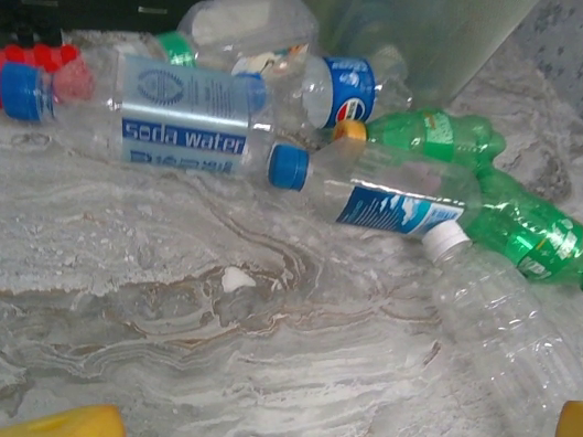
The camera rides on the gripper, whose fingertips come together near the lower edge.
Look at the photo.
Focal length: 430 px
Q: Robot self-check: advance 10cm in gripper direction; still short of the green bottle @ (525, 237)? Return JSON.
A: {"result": true}
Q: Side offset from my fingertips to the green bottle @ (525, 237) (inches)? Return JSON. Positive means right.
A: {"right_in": 6.0}
